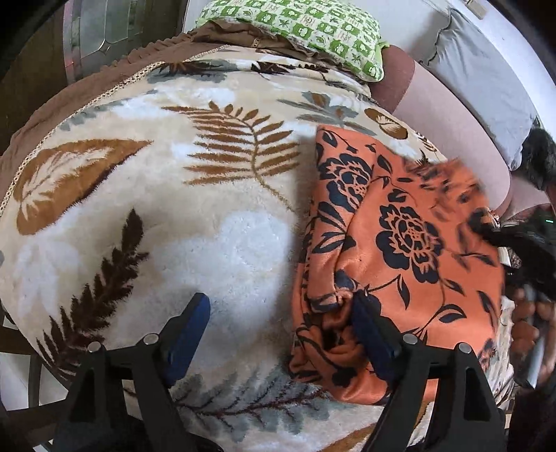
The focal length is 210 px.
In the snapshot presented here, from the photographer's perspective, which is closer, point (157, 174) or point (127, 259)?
point (127, 259)

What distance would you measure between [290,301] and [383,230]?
0.271ft

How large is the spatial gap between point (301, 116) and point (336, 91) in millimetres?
177

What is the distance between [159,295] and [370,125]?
1.327 feet

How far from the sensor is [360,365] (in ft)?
0.276

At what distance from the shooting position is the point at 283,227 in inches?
5.77

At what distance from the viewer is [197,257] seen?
0.123 meters

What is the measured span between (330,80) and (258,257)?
42.5 cm

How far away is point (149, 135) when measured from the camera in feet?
0.504

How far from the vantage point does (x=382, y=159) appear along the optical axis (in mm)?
189

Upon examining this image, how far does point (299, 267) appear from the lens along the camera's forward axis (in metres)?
0.129

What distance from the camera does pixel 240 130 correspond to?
0.631ft

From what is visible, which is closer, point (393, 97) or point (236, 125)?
point (236, 125)

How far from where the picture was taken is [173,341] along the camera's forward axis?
0.068 metres

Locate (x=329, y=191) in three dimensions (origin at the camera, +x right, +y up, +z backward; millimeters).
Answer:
(36, 32, -140)

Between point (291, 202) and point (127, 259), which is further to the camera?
point (291, 202)

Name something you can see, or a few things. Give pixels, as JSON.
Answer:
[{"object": "orange garment", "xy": [399, 250]}]

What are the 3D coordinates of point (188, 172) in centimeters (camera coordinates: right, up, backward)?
(-6.7, 5.1, -14.8)
